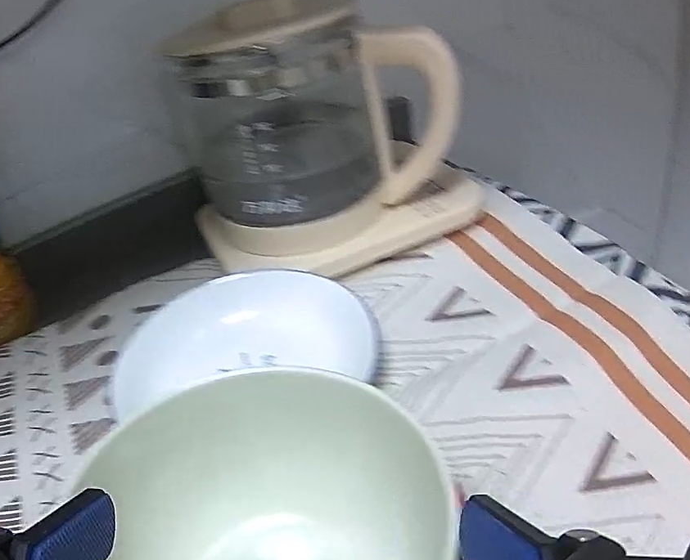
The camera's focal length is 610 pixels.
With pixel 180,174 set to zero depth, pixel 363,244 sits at -0.11 meters.
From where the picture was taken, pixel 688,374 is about 0.35 meters away.
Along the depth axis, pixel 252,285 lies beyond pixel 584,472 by 0.13 meters.
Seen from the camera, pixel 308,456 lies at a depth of 0.26 meters.
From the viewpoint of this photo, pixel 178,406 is 0.25 meters away.
